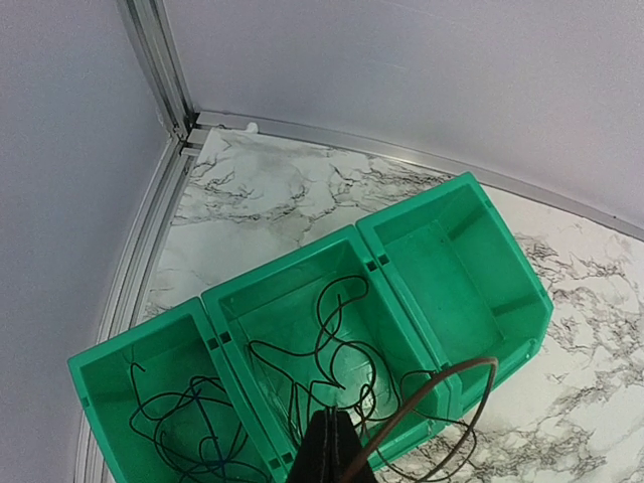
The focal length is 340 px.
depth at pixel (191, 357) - 27.4 cm.
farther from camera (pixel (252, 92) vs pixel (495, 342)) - Pixel (252, 92).
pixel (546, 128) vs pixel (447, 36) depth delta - 5.9 cm.
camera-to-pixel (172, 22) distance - 26.6 cm.
